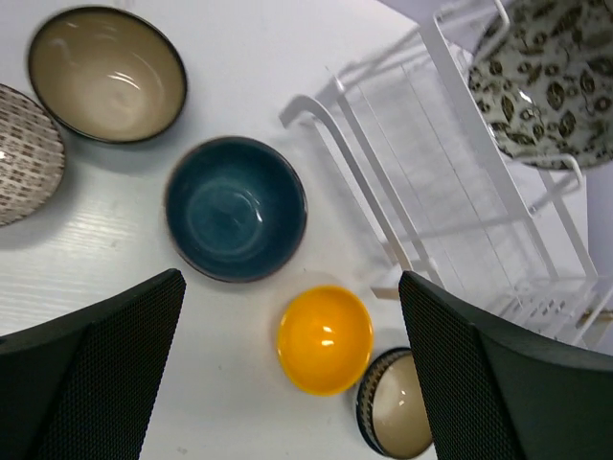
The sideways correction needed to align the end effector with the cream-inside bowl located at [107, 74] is 18.9 cm to the left.
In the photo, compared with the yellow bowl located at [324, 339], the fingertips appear higher.
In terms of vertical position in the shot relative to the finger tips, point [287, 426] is further down.
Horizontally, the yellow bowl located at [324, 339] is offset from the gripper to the right.
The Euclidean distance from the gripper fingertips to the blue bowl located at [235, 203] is 27.6 cm.
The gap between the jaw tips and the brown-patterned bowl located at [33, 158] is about 30.3 cm.
